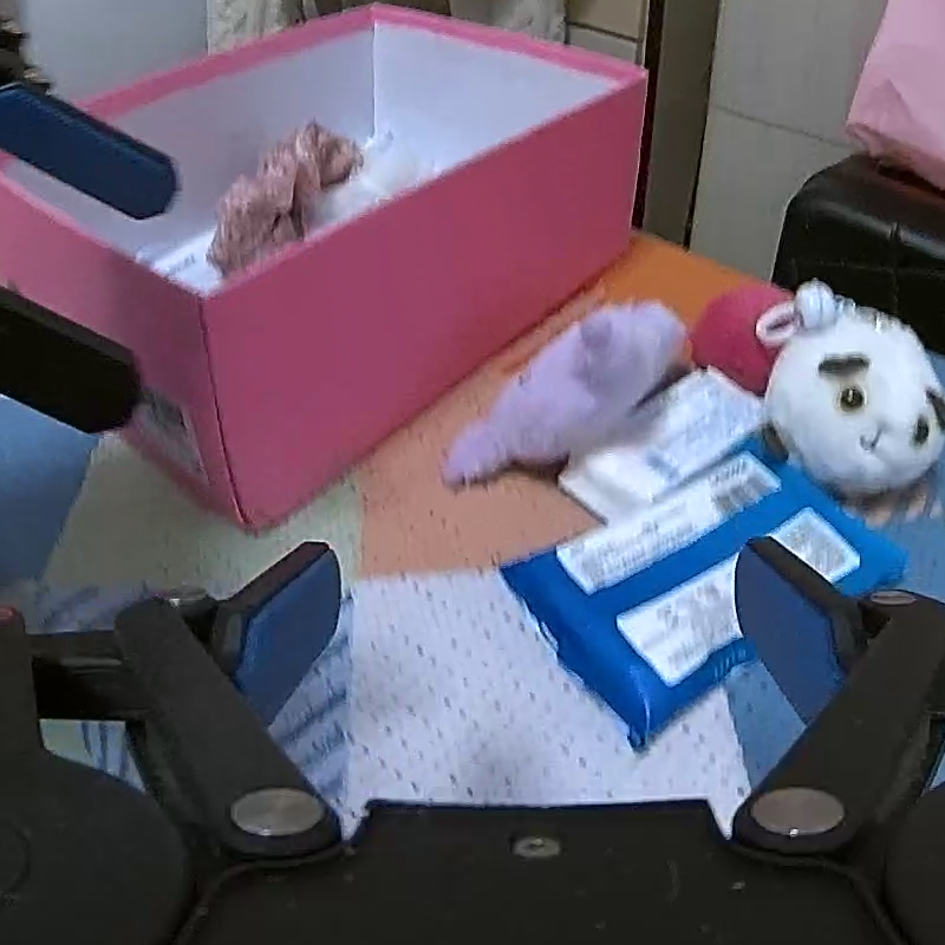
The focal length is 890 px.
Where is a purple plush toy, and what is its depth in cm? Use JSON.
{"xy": [566, 397], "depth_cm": 31.5}
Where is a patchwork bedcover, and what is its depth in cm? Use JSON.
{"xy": [430, 675], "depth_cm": 28.0}
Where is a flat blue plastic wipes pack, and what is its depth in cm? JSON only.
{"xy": [696, 598], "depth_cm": 29.1}
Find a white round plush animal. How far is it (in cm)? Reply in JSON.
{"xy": [861, 409], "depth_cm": 31.9}
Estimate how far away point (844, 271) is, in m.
0.911
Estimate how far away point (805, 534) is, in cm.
31.1
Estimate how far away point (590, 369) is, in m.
0.311
